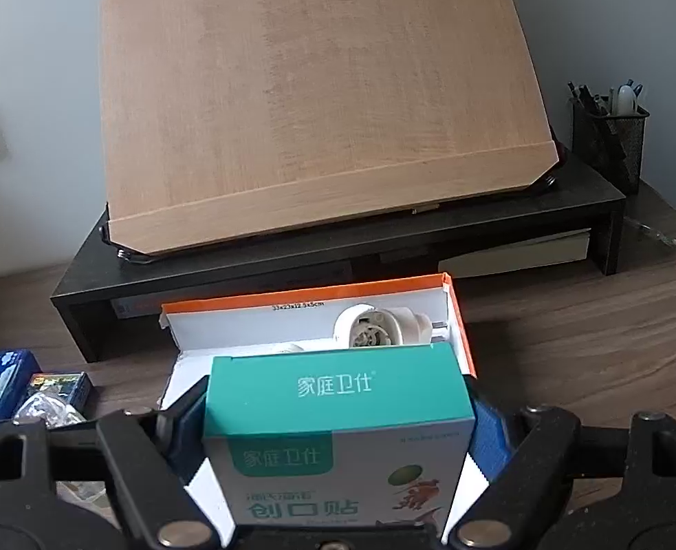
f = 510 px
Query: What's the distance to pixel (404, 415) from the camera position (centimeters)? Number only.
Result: 11.1
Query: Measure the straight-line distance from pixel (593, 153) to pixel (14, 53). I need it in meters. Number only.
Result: 0.678
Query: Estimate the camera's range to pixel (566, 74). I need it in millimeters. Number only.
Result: 527
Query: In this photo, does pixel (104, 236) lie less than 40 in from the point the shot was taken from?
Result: yes
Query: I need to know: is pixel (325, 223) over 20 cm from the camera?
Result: yes
